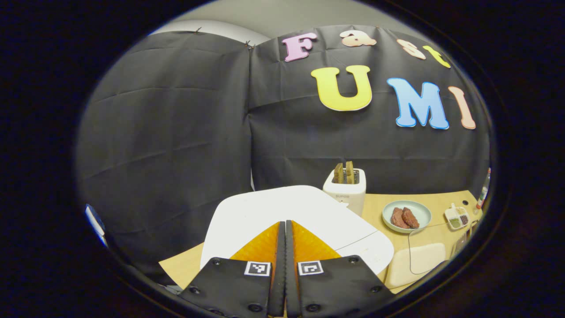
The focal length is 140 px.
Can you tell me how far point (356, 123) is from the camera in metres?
0.62

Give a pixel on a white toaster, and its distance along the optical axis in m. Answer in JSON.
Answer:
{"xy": [345, 187], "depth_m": 0.376}

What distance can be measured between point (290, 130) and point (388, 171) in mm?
618

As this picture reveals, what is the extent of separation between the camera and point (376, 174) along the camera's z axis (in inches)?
24.16

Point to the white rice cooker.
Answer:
[247,221]

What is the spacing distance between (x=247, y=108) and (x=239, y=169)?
0.53m

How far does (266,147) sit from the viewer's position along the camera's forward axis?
948mm

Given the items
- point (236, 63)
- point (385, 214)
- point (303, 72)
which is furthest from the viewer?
point (236, 63)

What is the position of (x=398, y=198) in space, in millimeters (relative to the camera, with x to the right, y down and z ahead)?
(566, 215, 494)

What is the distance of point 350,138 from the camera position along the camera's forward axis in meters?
0.66

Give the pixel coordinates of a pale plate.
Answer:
[422, 212]

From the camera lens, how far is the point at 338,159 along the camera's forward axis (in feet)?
2.33

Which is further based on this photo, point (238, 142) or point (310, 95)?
point (238, 142)

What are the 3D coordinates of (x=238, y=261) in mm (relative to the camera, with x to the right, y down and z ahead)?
(-27, 69, 60)

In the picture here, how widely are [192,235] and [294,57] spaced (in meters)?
1.51

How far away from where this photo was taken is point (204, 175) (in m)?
0.76

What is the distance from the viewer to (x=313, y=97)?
713 mm

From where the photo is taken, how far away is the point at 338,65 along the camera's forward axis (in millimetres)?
587

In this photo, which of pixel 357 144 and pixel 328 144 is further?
pixel 328 144

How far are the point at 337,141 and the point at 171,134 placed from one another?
0.89m
